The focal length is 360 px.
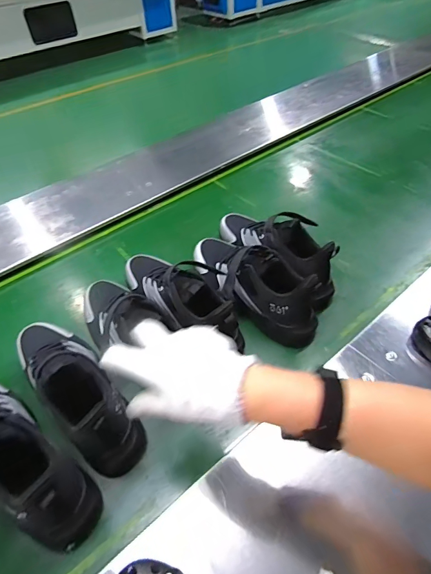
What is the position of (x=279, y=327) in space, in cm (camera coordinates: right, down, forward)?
(10.7, 6.7, 60.5)

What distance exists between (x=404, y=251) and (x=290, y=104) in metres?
0.784

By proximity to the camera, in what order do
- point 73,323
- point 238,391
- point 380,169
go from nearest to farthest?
point 238,391
point 73,323
point 380,169

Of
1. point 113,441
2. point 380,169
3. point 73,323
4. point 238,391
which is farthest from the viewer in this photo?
point 380,169

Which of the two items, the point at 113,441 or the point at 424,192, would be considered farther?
the point at 424,192

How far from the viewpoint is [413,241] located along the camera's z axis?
0.831 metres

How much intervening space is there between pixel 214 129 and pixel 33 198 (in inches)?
24.17

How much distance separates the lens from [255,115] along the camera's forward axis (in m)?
1.263

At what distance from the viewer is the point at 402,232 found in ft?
2.825

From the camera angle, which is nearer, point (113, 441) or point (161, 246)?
point (113, 441)

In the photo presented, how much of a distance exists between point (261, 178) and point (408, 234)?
0.396 meters

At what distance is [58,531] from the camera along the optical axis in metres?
0.428

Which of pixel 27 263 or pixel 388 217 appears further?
pixel 388 217

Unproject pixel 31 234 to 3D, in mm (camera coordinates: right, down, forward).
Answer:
(-437, -125, 852)

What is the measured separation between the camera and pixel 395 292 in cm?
70.0

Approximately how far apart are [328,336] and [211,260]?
254 mm

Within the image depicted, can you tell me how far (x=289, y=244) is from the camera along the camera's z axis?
2.086 ft

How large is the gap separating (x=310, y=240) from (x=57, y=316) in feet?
1.957

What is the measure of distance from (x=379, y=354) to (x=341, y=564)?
31.3 centimetres

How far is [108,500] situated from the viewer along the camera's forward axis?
0.475 meters

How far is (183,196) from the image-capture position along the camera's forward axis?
3.123ft

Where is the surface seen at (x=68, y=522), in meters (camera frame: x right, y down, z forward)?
(-0.179, 0.287, 0.436)

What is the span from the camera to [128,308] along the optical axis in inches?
22.88
